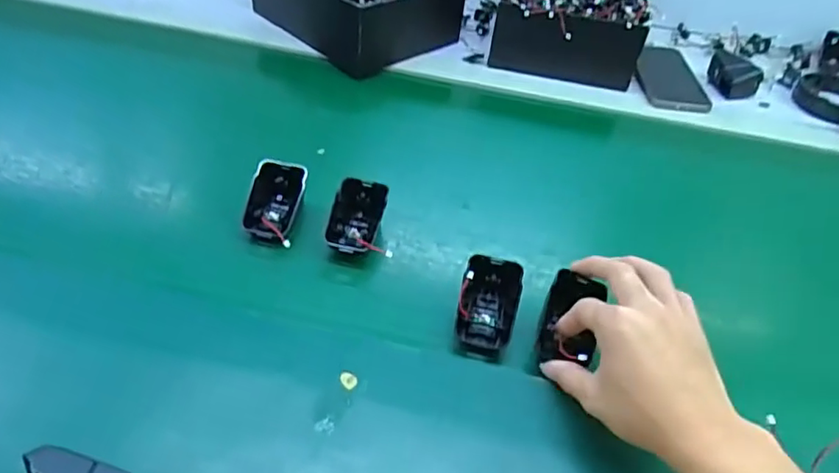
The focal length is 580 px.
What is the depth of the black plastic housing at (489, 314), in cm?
44.5
